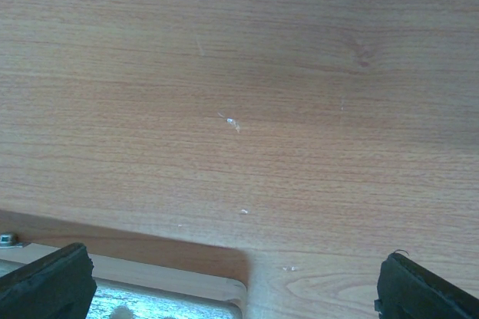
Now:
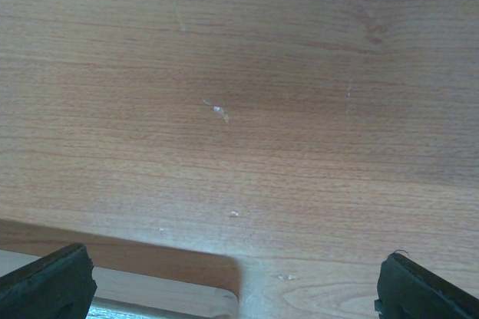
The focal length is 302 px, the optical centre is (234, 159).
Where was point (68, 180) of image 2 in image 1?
[99, 182]
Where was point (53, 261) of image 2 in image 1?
on the gripper
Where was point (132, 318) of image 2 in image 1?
[155, 301]
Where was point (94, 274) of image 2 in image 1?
[120, 265]
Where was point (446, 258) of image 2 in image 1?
[430, 250]
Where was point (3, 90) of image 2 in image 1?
[47, 104]
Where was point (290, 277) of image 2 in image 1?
[293, 268]
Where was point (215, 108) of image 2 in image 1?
[228, 120]
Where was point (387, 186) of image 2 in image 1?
[376, 187]
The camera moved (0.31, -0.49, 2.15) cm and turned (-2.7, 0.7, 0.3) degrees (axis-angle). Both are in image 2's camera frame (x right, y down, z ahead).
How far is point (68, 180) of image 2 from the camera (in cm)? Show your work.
In image 1: (99, 182)
Lens distortion: small
With the camera's turn undone = (99, 182) rotated by (2.7, -0.7, -0.3) degrees = (95, 169)
Shift in x = 95 - 68 = 27 px
Pixels from centre = 95 - 234 = -139 px
Depth = (focal length * move right - pixels from centre * move ahead) / shift = (302 * 0.31 - (-139) * 2.15) / 27 = (93.62 - (-298.85)) / 27 = 392.47 / 27 = 14.5 cm
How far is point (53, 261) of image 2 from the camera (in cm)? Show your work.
In image 1: it moves with the camera, so can't triangulate
Estimated depth: about 7.9 cm
